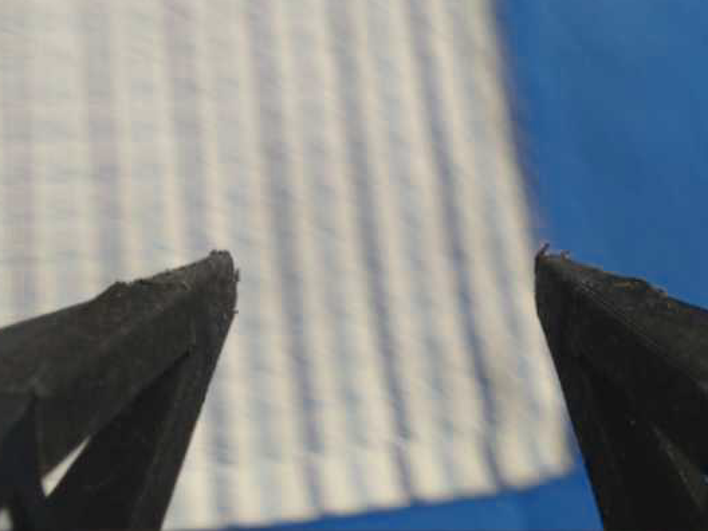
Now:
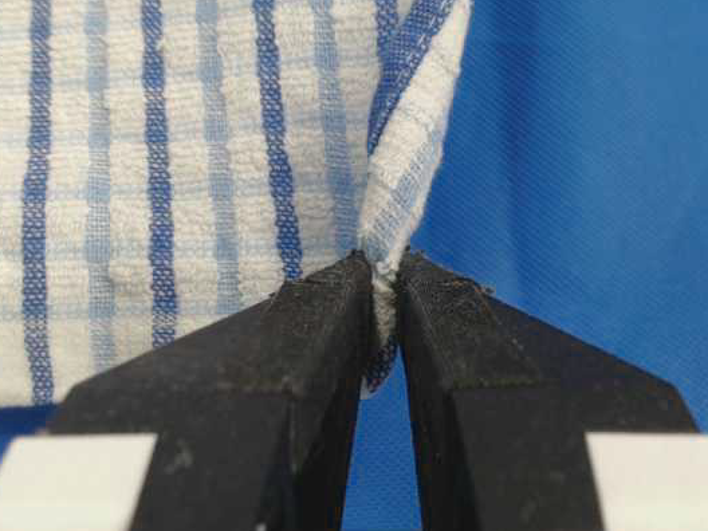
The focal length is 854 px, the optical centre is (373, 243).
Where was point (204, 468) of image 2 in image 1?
on the gripper
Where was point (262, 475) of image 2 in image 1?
on the gripper
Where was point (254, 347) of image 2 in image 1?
on the gripper
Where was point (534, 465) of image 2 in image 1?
on the gripper
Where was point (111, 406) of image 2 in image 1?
on the gripper
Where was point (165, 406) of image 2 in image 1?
on the gripper
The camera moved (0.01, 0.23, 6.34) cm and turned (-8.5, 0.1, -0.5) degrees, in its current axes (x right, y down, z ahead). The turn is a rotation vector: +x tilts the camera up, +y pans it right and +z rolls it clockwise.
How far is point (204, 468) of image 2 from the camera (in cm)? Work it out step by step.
Match in image 1: it moves with the camera, so can't triangulate
Depth ≈ 7.4 cm
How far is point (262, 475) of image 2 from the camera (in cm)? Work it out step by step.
Match in image 1: it moves with the camera, so can't triangulate
Depth ≈ 7.2 cm
